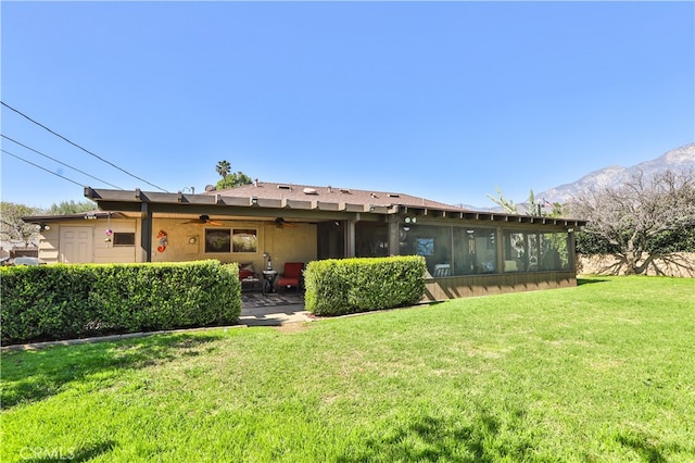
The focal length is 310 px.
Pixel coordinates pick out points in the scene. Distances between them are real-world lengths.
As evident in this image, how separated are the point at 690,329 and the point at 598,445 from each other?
5314 mm

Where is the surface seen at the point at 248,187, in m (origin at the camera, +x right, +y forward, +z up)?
(-4.36, 13.77, 1.93)

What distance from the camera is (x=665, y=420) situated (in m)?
2.67

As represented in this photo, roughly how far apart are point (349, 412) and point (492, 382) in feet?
5.60

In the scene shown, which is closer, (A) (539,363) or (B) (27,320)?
(A) (539,363)

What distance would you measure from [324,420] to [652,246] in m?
20.7

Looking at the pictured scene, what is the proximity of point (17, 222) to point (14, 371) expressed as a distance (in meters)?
33.2

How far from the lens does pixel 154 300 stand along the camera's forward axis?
5785 millimetres

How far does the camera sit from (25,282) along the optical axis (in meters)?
5.05

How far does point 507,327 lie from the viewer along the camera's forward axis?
5.92 meters

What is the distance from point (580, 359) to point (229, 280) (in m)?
5.99

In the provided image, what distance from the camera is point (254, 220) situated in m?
11.3

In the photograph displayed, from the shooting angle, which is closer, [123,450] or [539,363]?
[123,450]

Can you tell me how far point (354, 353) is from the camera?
448cm

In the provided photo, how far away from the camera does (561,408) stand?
2887 millimetres

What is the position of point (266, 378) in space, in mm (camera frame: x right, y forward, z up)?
(-916, 3549, -1665)

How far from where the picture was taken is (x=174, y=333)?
5680mm

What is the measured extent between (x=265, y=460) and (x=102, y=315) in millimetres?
5037

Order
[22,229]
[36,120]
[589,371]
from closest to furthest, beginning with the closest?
[589,371]
[36,120]
[22,229]

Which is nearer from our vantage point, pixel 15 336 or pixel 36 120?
pixel 15 336

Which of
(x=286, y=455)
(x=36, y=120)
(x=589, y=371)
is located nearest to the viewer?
(x=286, y=455)

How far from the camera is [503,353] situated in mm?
4441

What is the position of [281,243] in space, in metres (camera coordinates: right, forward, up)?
(-2.58, 12.34, -0.49)
